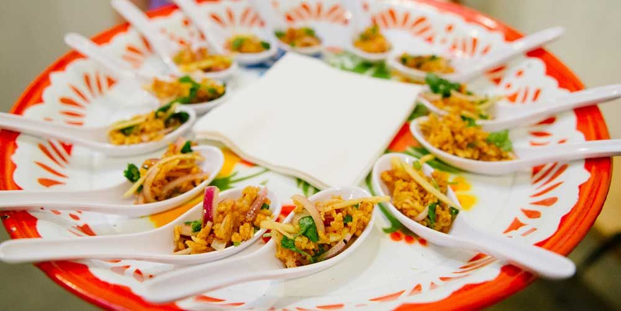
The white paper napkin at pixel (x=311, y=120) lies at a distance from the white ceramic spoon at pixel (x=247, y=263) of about 5.5 in.
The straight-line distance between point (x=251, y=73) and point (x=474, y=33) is 8.0 in.
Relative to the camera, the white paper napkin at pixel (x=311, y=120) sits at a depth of 13.3 in.
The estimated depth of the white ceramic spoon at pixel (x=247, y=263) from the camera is 8.9 in.
